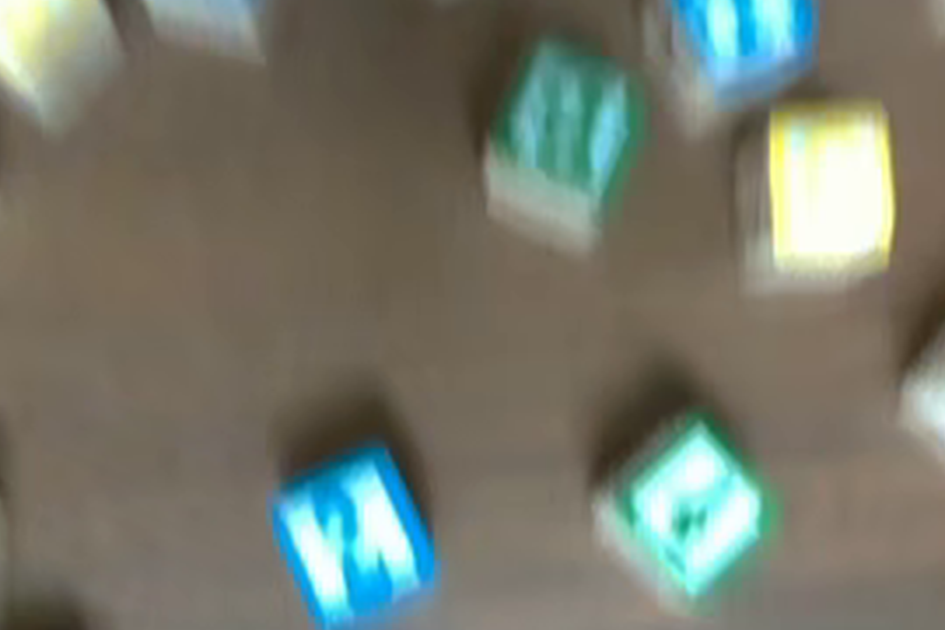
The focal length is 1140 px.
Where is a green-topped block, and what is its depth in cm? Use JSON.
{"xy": [565, 145], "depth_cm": 26.4}
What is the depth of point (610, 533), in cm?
28.0
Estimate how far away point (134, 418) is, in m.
0.278
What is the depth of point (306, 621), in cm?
27.6
